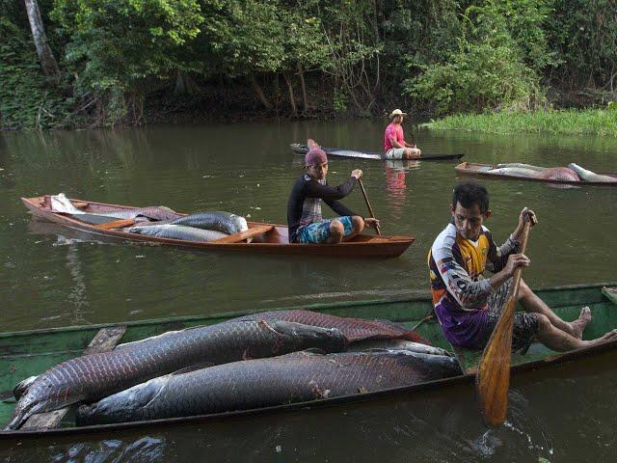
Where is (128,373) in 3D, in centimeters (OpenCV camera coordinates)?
(-116, 92, 369)

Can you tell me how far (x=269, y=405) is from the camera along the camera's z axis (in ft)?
11.9

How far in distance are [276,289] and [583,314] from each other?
3.07 m

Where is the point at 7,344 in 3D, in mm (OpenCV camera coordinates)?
(-2231, 839, 4223)

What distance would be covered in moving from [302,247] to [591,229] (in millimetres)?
4090

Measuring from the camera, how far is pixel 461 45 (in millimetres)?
22375

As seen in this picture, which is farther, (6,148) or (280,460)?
(6,148)

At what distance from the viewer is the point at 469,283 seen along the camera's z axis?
364 centimetres

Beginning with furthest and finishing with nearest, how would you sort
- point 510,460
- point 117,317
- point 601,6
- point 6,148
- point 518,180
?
point 601,6 → point 6,148 → point 518,180 → point 117,317 → point 510,460

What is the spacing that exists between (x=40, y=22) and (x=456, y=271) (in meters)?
25.9

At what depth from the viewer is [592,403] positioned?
3.91 meters

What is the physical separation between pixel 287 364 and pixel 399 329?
3.34 ft

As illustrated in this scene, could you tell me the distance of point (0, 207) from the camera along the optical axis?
10.2 metres

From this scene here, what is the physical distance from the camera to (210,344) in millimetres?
3865

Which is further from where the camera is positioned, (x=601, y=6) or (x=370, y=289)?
(x=601, y=6)

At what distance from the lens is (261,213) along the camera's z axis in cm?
935

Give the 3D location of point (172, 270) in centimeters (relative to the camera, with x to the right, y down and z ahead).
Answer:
(-163, 47, 680)

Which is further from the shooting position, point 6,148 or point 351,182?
point 6,148

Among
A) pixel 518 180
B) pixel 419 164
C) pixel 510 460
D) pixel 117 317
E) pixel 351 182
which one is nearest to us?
pixel 510 460

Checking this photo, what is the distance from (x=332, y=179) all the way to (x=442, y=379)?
884cm

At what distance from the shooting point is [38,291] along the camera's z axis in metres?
6.27

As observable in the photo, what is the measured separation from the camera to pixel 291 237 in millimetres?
6941

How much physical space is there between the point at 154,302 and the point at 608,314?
4228mm
